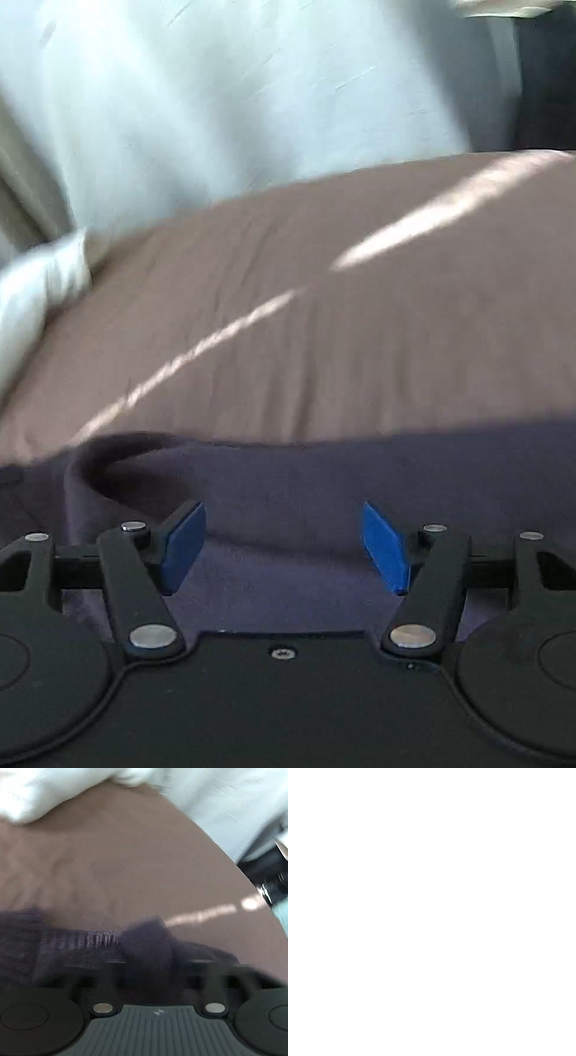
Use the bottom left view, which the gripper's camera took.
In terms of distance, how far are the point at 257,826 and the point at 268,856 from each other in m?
0.262

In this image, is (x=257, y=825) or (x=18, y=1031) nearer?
(x=18, y=1031)

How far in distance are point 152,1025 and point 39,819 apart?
20.8cm

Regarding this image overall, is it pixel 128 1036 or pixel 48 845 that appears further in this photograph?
pixel 48 845

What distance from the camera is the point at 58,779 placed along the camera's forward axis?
5.57 inches

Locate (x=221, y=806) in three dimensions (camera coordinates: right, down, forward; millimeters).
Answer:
(327, -461, 691)

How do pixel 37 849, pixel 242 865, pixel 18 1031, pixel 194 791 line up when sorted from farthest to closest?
pixel 242 865 → pixel 194 791 → pixel 37 849 → pixel 18 1031

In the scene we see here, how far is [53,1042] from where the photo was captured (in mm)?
45

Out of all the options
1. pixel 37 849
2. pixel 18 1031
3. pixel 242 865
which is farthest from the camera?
pixel 242 865

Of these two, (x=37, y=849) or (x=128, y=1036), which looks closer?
(x=128, y=1036)

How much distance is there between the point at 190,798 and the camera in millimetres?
671

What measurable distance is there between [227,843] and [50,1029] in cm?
97.0

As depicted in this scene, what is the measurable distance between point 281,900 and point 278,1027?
1.370 m

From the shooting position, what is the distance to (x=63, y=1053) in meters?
0.042

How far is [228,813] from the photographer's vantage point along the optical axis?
27.96 inches

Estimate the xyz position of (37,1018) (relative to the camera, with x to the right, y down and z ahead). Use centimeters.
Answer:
(-3.9, 3.8, 5.3)

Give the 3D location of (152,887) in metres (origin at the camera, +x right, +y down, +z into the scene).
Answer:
(0.010, -0.031, 0.240)

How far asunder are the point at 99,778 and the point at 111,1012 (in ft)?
0.923

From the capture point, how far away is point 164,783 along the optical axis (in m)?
0.637

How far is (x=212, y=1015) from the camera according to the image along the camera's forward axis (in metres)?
0.058

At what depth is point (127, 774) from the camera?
28.8 cm

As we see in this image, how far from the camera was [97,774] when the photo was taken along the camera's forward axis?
0.674ft

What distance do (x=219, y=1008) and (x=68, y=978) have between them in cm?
6.6
